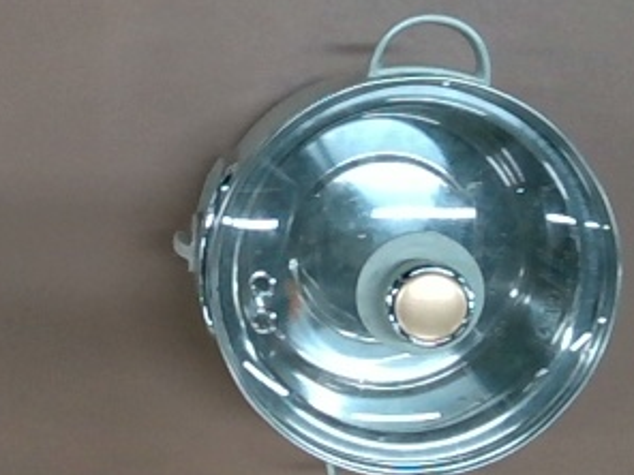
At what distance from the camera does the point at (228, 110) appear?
594 mm.

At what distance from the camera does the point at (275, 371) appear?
503 mm.

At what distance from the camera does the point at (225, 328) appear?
491 mm.

